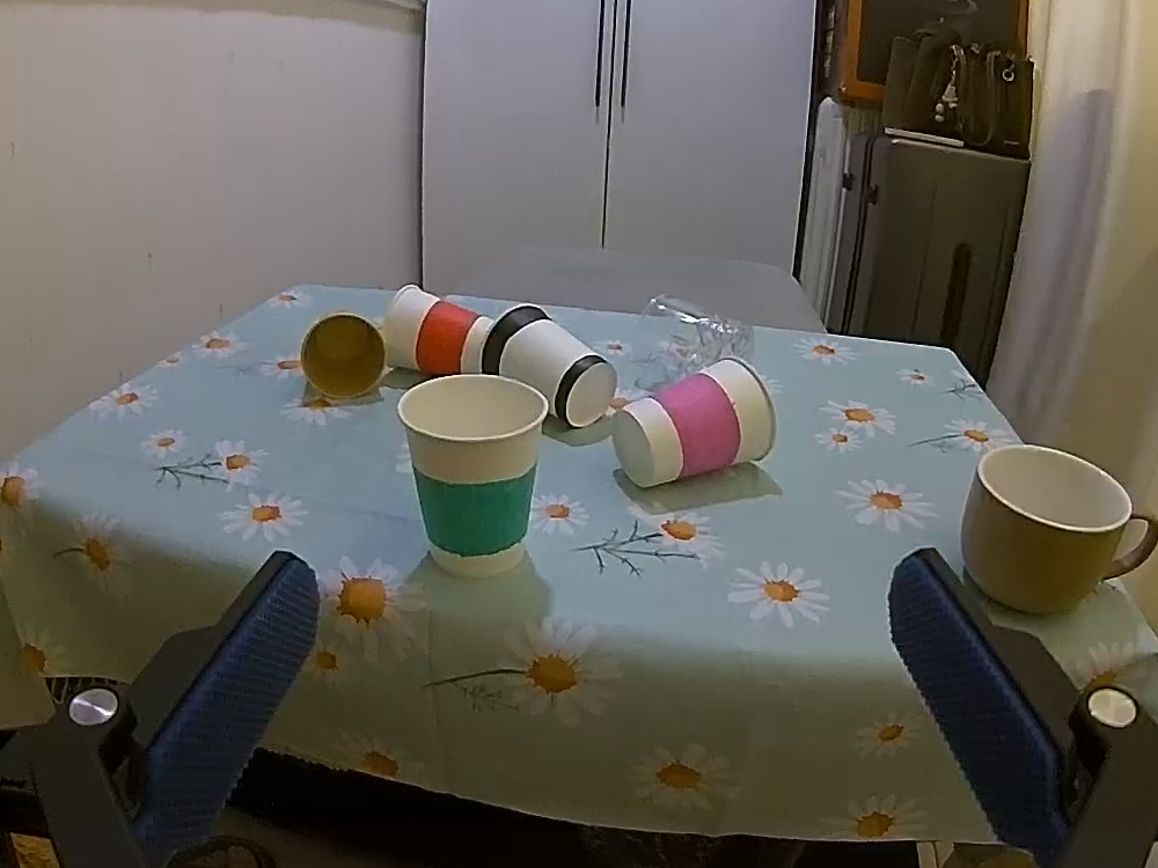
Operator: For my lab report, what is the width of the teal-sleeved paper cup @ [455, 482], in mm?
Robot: I'd say 61mm.
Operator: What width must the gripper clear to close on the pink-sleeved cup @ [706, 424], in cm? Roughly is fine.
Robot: Probably around 6cm.
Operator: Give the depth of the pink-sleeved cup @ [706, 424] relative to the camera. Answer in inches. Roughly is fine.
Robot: Depth: 18in.
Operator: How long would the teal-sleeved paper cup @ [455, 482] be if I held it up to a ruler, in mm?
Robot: Estimated 106mm.
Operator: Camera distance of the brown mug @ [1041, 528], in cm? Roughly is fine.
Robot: 30cm, roughly.
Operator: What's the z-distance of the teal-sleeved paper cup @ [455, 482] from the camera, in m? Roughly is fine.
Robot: Roughly 0.33m from the viewpoint.
